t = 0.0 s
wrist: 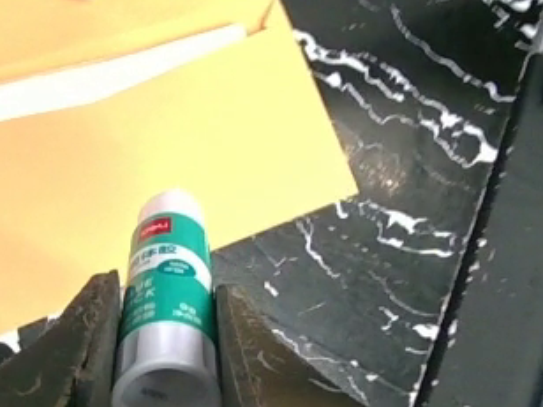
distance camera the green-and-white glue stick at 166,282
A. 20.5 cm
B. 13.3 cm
B.
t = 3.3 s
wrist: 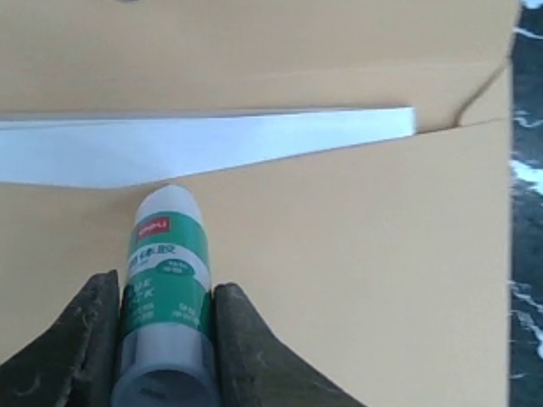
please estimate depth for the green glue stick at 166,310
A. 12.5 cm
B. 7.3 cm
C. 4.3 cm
A.
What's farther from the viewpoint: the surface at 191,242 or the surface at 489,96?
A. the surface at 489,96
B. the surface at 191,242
A.
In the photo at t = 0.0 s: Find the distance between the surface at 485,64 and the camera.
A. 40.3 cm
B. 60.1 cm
A.
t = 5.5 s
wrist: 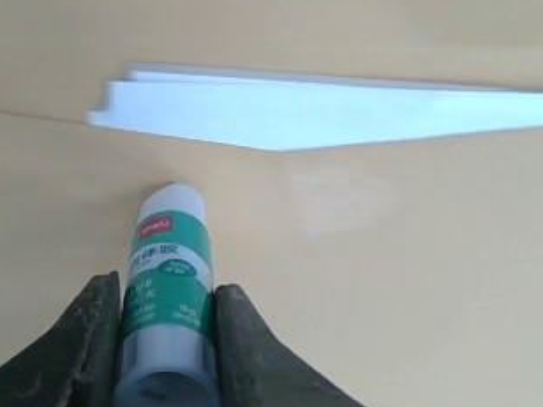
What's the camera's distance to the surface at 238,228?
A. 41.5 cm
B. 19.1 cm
B.
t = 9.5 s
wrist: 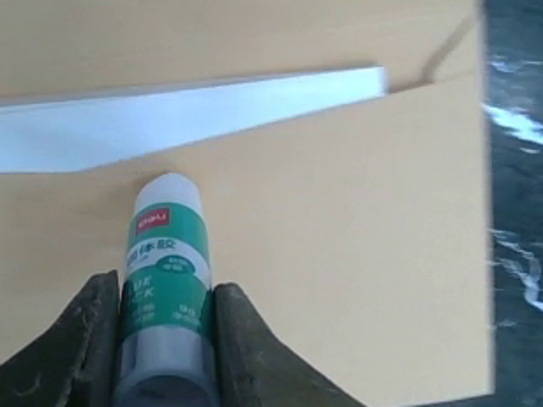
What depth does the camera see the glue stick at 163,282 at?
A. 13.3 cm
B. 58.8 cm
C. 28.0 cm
A.
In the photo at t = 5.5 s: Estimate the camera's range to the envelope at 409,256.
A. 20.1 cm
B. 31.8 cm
A.
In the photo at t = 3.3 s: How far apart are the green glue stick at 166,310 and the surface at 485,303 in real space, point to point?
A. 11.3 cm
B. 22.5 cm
A.
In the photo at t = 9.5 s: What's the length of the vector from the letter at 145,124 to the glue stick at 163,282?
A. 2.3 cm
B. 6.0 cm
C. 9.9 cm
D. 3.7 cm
B.
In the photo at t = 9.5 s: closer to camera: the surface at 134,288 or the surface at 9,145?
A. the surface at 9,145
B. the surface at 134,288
B.
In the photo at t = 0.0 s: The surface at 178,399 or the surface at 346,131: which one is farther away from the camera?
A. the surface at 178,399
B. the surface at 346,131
B.
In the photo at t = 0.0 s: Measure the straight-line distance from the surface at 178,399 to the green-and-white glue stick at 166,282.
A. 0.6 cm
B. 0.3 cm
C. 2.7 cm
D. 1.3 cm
C.
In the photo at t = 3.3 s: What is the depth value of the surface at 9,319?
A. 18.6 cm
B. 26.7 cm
A.
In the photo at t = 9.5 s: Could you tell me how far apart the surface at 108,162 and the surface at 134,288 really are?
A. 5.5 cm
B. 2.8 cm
A.
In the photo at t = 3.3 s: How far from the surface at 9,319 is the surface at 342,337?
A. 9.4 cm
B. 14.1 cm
A.
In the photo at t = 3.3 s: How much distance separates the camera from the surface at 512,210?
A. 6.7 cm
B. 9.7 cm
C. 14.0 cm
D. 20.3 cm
D.
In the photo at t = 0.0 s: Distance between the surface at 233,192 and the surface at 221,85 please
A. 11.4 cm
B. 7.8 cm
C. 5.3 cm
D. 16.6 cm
C.
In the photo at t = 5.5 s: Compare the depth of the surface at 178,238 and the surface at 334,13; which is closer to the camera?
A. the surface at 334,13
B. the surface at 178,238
B.
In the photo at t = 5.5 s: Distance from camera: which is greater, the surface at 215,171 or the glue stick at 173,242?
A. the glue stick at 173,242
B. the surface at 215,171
B.
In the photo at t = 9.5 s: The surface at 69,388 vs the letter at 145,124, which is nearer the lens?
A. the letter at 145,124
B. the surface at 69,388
B.
